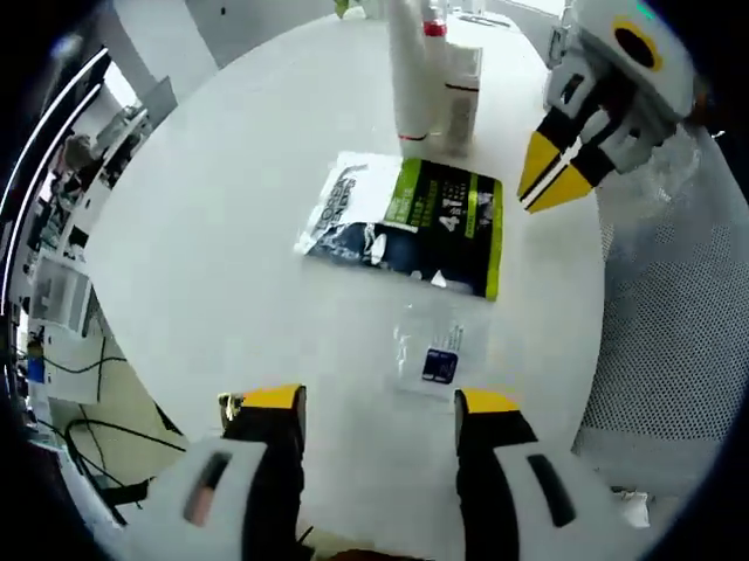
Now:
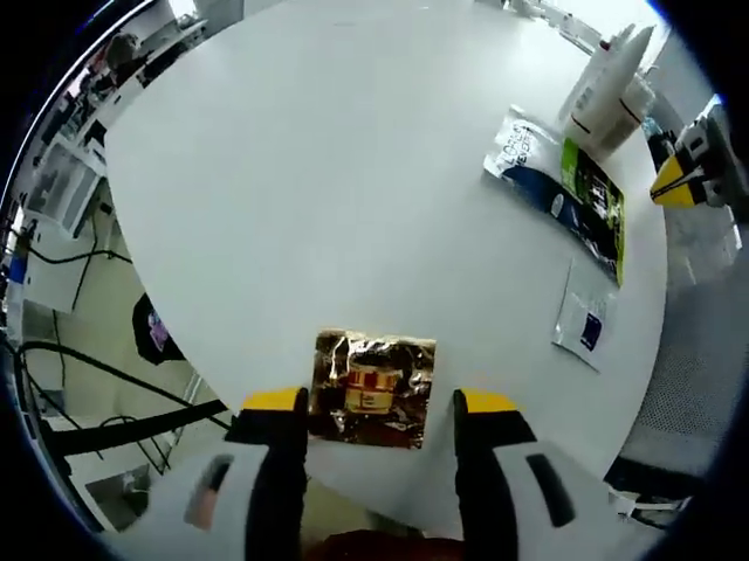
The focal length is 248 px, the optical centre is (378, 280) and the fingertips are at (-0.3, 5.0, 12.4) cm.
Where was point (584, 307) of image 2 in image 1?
[425, 346]
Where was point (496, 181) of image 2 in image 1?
[313, 255]
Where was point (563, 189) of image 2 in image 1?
[386, 227]
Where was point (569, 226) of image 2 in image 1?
[395, 266]
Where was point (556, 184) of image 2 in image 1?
[377, 225]
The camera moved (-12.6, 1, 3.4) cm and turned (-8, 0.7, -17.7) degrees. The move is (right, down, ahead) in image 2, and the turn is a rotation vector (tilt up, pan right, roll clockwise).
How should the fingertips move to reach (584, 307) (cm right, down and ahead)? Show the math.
Match in image 1: (425, 346)
Lens distortion: too large to triangulate
Depth ≈ 13.0 cm
Right of the camera ≈ 14.7 cm
Down from the camera ≈ 1.9 cm
Offset = (right, down, depth) − fingertips = (14.7, 1.9, 13.0) − (-0.3, 5.0, 12.4) = (15.0, -3.1, 0.6) cm
Would the fingertips close on that exact spot? no
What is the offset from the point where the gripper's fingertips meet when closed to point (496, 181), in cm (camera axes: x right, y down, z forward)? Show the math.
Match in image 1: (313, 255)
Lens distortion: too large to triangulate
Depth ≈ 15.2 cm
Right of the camera ≈ 8.4 cm
Down from the camera ≈ -7.1 cm
Offset = (right, down, depth) − fingertips = (8.4, -7.1, 15.2) − (-0.3, 5.0, 12.4) = (8.7, -12.1, 2.8) cm
Would the fingertips close on that exact spot? no
